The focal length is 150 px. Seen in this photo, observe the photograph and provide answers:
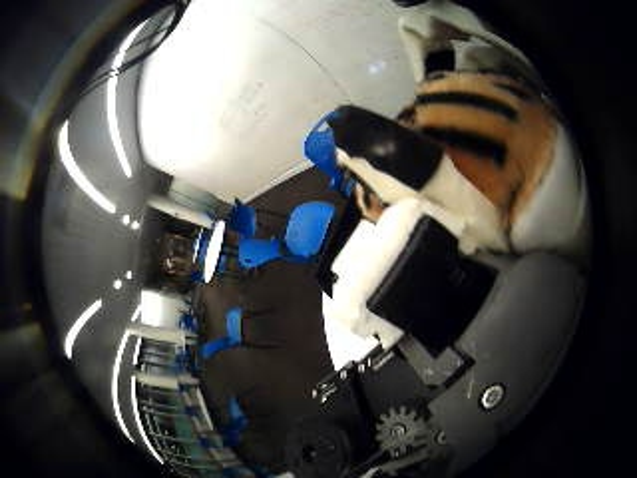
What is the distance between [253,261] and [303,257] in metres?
0.303

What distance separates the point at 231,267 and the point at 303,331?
2.523m

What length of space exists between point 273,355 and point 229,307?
5.773 ft

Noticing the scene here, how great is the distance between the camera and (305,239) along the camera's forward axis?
1141 mm

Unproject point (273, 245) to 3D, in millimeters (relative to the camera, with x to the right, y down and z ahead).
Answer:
(-301, 77, 1037)

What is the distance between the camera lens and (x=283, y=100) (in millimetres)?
1344

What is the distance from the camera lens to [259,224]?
8.964 ft

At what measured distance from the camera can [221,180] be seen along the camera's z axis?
3043 mm

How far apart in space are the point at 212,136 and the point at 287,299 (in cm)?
275.7

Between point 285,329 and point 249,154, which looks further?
point 249,154

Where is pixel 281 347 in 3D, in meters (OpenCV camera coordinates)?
(-0.427, 1.401, 1.555)

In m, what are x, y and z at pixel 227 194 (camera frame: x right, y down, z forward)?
(-2.439, -1.136, 3.685)

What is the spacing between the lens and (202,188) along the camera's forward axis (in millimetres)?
3380

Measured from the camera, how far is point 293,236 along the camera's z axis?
124.7 centimetres

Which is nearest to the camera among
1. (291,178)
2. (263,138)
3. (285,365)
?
(285,365)

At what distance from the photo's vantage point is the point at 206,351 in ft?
3.482

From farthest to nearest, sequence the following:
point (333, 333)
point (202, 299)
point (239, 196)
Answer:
point (202, 299) → point (239, 196) → point (333, 333)

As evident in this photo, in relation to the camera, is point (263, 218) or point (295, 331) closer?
point (295, 331)

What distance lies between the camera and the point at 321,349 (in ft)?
4.135

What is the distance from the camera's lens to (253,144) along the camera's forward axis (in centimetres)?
205.4

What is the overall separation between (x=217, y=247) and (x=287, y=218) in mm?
1127

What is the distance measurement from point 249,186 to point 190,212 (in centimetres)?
336.4

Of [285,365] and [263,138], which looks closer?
[285,365]
